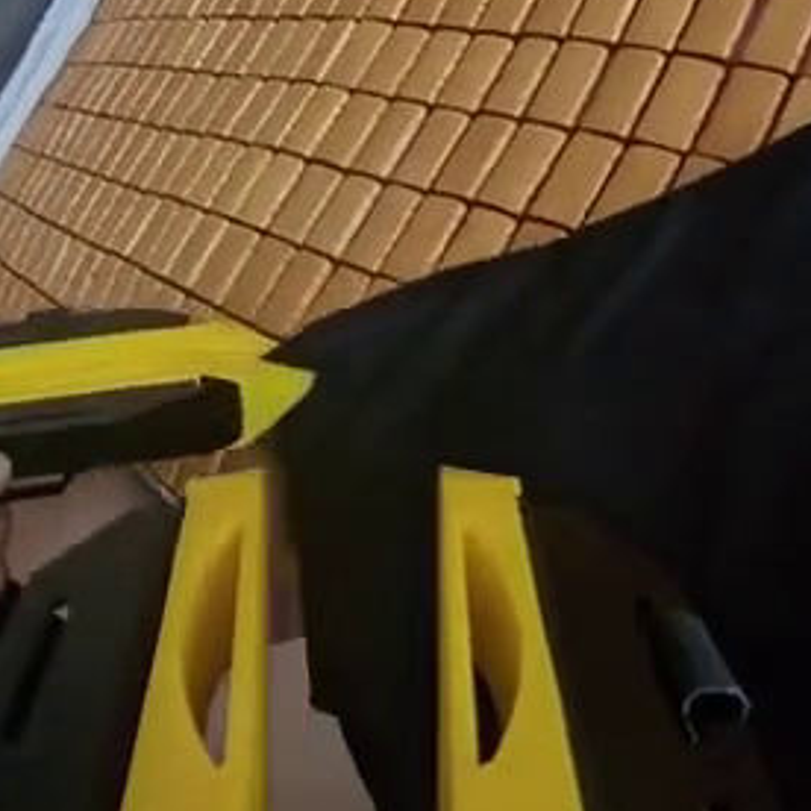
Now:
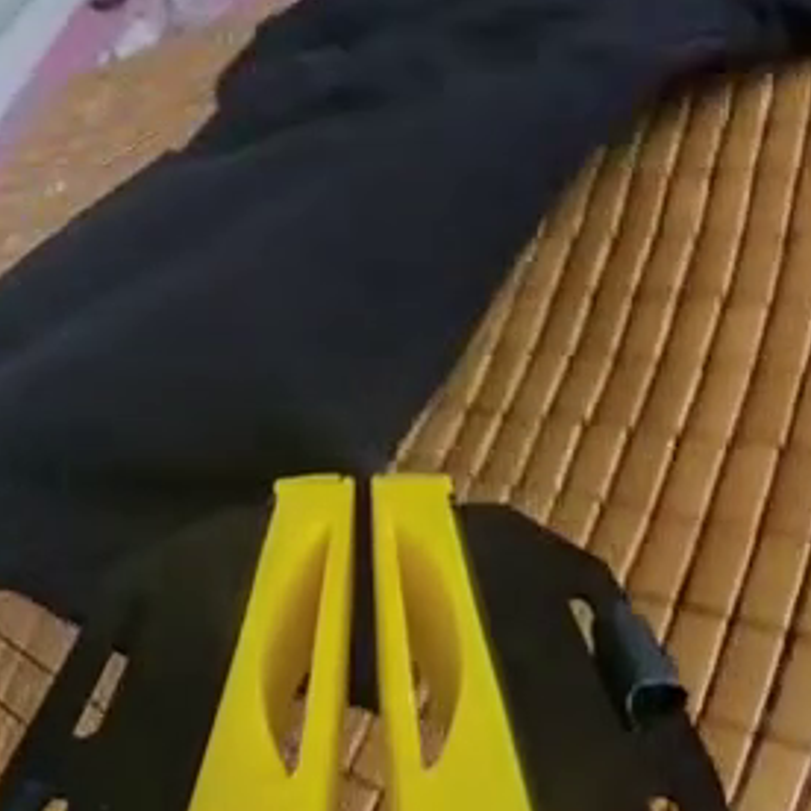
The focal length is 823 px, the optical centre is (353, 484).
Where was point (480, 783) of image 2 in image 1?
moved
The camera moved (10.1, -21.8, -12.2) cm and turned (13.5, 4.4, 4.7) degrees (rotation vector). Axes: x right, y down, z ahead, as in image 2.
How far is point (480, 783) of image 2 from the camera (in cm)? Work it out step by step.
Same point in image 1: it moved, so can't triangulate
Depth by eye ≈ 7.3 cm
